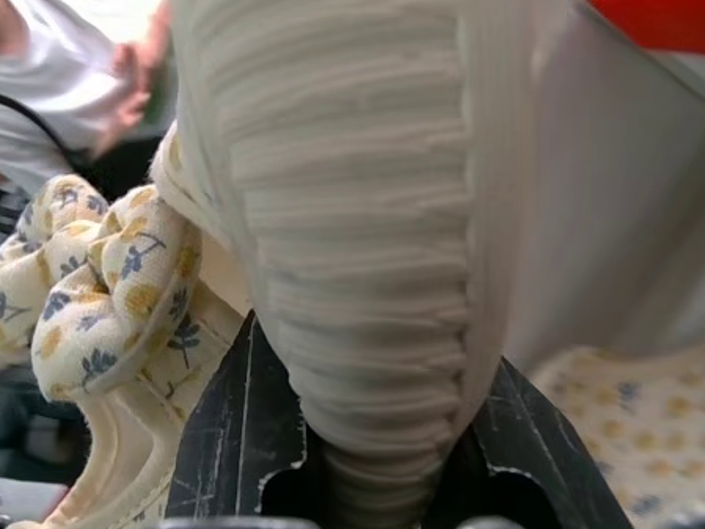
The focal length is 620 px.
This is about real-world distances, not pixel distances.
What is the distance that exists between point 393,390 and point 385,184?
0.068 feet

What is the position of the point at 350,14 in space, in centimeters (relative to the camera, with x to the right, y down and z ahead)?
(0.0, -2.5, 6.3)

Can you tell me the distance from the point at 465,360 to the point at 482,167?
0.02 meters

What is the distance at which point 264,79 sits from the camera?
0.220ft

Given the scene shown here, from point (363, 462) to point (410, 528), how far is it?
0.042ft

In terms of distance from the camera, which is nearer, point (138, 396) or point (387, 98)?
point (387, 98)

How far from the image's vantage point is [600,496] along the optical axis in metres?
0.06

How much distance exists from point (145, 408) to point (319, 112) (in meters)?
0.07

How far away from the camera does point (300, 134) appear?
0.215 ft

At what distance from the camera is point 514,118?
0.07m

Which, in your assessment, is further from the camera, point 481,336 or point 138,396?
point 138,396

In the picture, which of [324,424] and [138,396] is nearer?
[324,424]

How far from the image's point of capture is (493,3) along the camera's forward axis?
0.212 ft

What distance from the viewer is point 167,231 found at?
0.09 m

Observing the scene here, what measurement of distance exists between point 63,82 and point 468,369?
1.08 meters

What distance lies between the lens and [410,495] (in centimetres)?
6.7

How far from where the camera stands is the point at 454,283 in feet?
0.20

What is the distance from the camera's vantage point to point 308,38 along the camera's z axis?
65 millimetres

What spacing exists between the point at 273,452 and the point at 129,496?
7.1cm

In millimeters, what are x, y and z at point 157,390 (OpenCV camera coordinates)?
(-34, 22, 105)

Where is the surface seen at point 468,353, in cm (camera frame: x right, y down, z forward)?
(1.1, 0.9, 6.1)
